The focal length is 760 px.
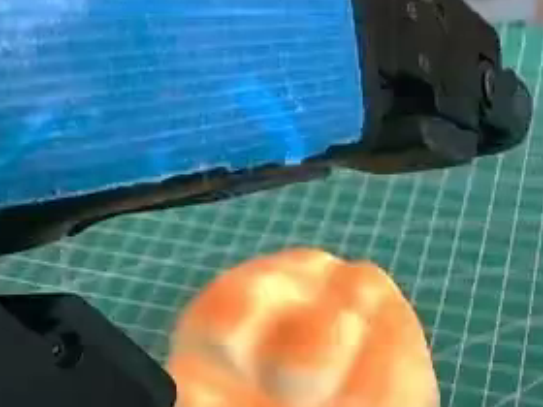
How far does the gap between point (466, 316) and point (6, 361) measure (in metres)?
0.186

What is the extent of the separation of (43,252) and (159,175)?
22.5 centimetres

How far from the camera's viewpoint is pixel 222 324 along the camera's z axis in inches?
7.74

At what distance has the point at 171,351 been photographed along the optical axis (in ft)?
0.667

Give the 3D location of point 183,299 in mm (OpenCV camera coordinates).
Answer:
(-29, 33, 260)

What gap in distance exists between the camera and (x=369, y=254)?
0.265 meters

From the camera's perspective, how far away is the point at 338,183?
29.3cm

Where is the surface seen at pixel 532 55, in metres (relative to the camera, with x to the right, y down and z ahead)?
(0.117, -0.066, 0.337)

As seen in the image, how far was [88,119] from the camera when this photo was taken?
6.6cm

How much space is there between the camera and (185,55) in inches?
2.83

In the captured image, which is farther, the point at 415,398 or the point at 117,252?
the point at 117,252

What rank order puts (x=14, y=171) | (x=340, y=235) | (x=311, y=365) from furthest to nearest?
1. (x=340, y=235)
2. (x=311, y=365)
3. (x=14, y=171)

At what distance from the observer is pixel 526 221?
10.50 inches

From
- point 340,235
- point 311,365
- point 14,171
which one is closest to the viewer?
point 14,171

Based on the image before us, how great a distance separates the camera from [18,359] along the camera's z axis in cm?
8.0

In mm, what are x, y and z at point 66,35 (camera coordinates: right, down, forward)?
(-16, -13, 65)

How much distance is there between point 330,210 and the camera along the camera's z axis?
283 millimetres

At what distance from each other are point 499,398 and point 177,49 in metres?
0.180

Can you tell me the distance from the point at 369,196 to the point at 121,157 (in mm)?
223

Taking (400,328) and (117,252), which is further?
(117,252)

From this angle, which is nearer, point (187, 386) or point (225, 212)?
point (187, 386)

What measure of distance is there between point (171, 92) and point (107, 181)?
0.010m
